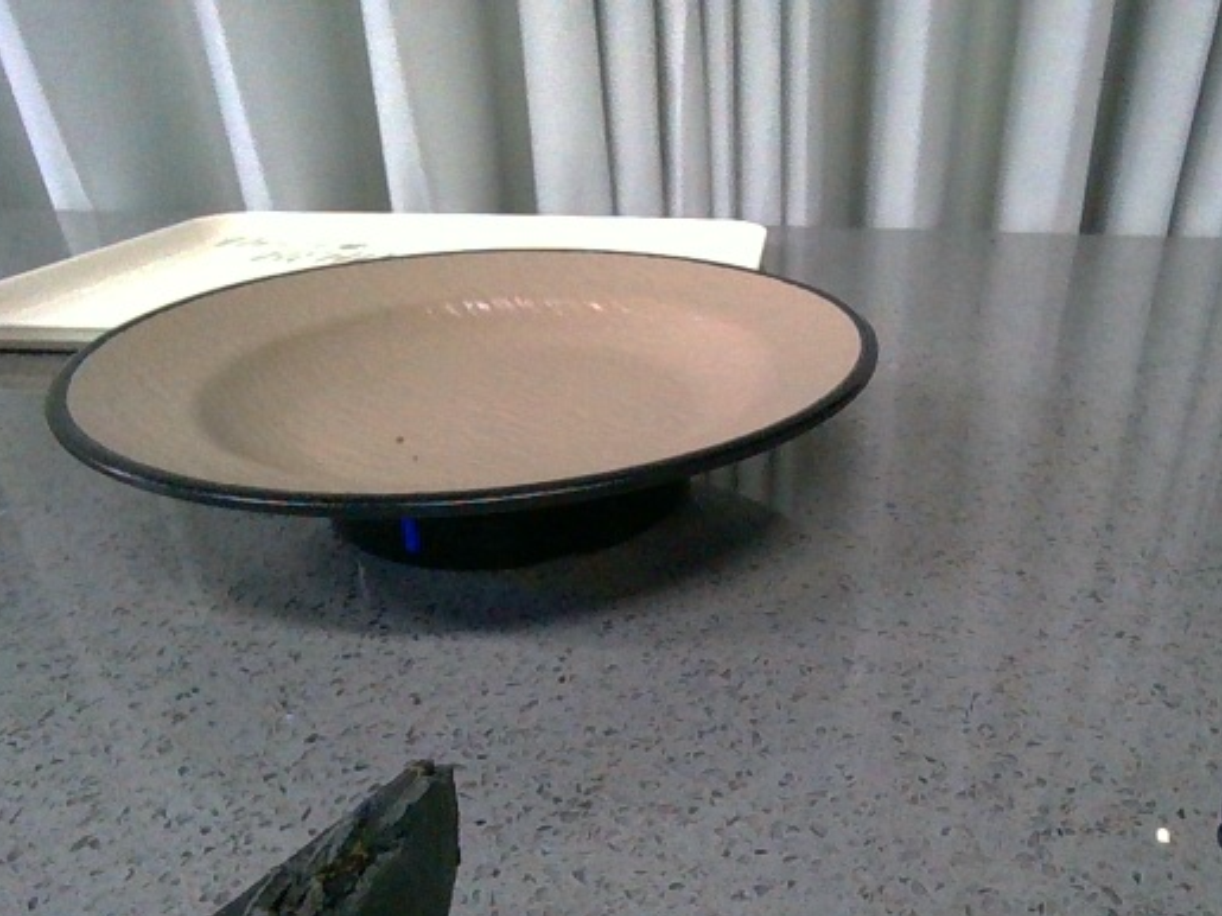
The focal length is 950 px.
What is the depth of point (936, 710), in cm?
20.7
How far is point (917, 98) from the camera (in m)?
0.644
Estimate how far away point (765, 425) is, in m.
0.222
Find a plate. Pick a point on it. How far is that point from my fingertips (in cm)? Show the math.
Where the fingertips would meet: pixel (817, 793), depth ≈ 10.0 cm
Plate: pixel (428, 385), depth ≈ 32.4 cm
Forward = object depth - fingertip depth = 32.4 - 10.0 = 22.4 cm
Right of the fingertips ≈ -11.6 cm
Down from the fingertips ≈ -9.0 cm
Total distance = √(forward² + right² + down²) = √(22.4² + (-11.6)² + (-9.0)²) = 26.8 cm
